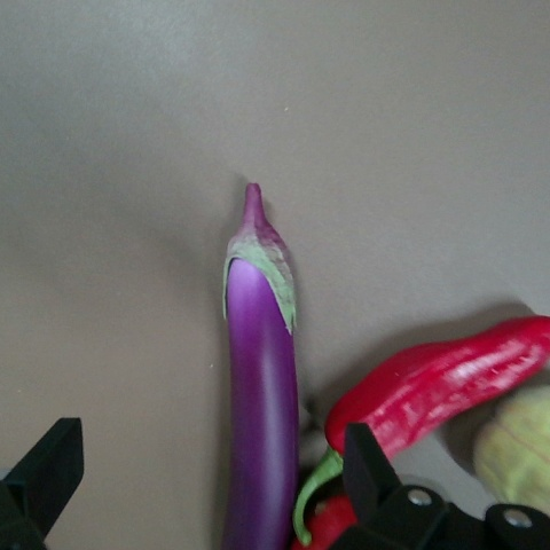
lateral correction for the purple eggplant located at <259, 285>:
right
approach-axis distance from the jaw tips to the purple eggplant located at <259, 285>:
6.4 centimetres
